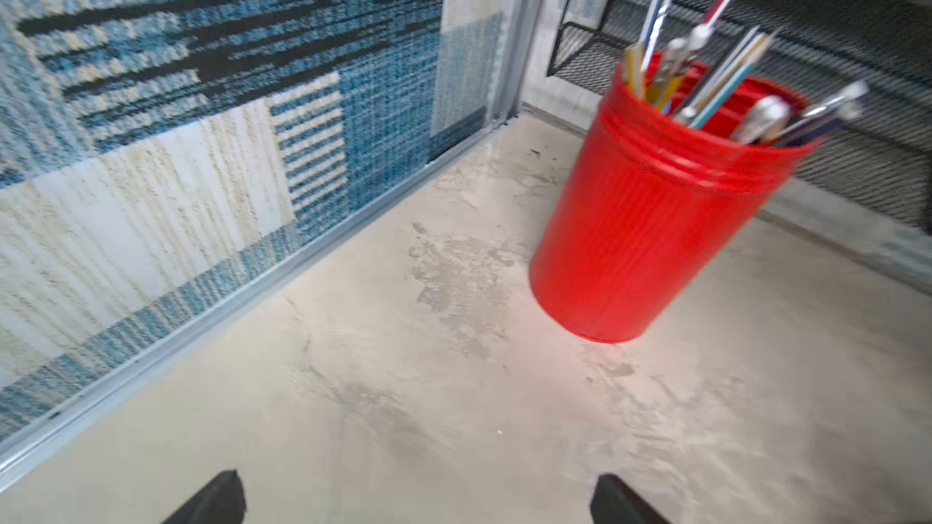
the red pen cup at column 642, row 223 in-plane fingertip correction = Right by 4.8 in, then up by 1.3 in.
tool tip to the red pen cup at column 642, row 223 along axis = 5.2 in.
